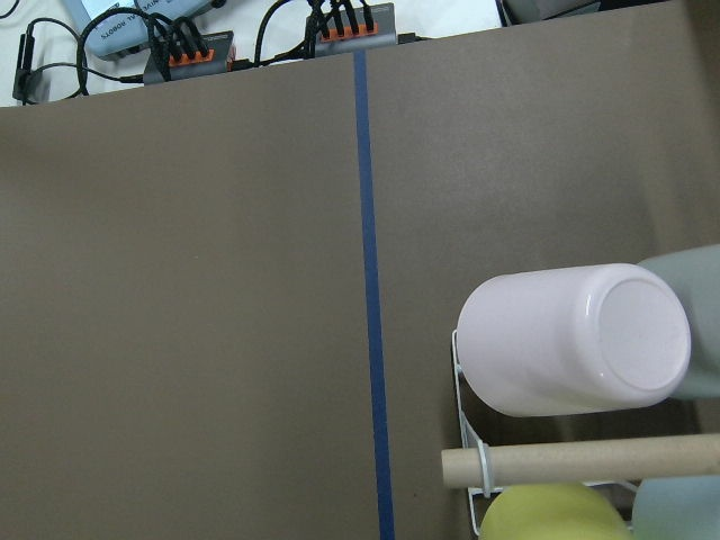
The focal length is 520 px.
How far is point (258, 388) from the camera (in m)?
0.383
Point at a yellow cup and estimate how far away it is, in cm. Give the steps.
Pixel: (548, 511)
Edge pixels: (487, 511), (615, 511)
Size in the image = 615 - 487 = 128 px
Real size ~ 6.0 cm
Distance = focal length * real size / size in the image = 520 * 6.0 / 128 = 24.4 cm
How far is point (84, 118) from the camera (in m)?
0.459
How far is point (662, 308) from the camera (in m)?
0.207
